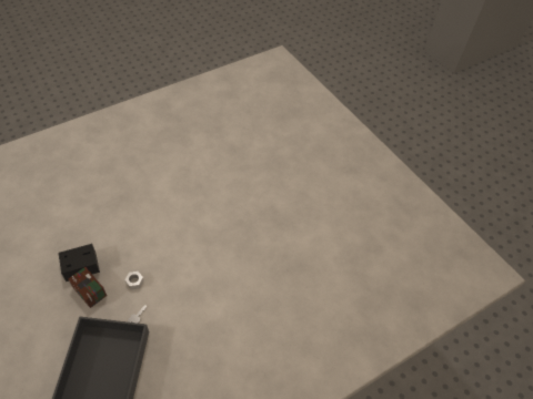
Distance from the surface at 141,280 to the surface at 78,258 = 14.0 centimeters
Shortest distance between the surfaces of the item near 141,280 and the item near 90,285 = 4.5 centimeters
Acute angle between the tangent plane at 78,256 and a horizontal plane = 1 deg
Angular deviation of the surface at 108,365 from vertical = 90 deg
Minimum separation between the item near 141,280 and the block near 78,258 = 6.5 centimeters
